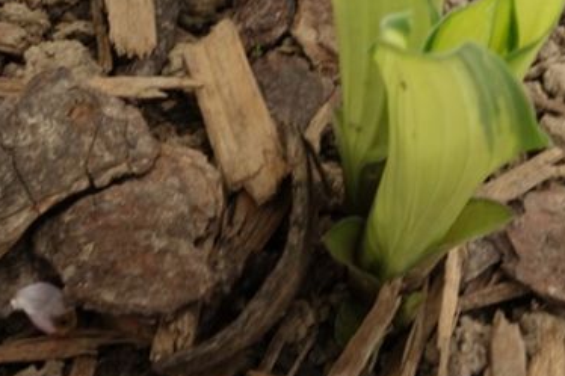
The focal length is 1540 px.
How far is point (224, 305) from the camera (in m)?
0.38
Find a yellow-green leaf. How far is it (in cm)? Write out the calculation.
Pixel: (438, 144)
Edges: (387, 277), (478, 47)
Apparent span = √((478 - 387)² + (277 - 47)²) = 247 px
Real span ≈ 5.0 cm
Distance = focal length × real span / apparent span = 1540 × 5.0 / 247 = 31.2 cm
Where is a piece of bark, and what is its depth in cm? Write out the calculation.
Pixel: (269, 292)
Edges: (209, 367), (305, 156)
Apparent span = √((305 - 209)² + (367 - 156)²) = 232 px
Real span ≈ 5.5 cm
Distance = focal length × real span / apparent span = 1540 × 5.5 / 232 = 36.5 cm
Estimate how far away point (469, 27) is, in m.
0.33
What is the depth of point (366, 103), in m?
0.35
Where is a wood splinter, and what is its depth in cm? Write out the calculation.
Pixel: (236, 114)
Edges: (210, 32), (265, 200)
Apparent span = √((265 - 210)² + (200 - 32)²) = 177 px
Real span ≈ 4.6 cm
Distance = focal length × real span / apparent span = 1540 × 4.6 / 177 = 40.0 cm
